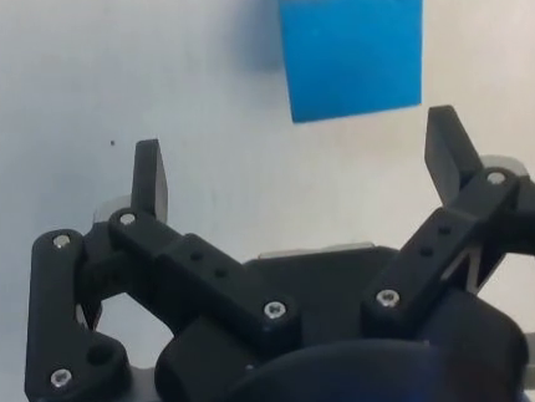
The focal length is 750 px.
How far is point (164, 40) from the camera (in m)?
0.33
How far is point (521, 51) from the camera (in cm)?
33.2
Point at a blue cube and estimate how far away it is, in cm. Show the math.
Pixel: (350, 45)
Opposite edges: (282, 40), (421, 20)
Span in the image = √((421 - 282)² + (40 - 20)²) = 140 px
Physical span ≈ 5.0 cm
Depth = focal length × physical span / span in the image = 750 × 5.0 / 140 = 26.8 cm
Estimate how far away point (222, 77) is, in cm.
34.4
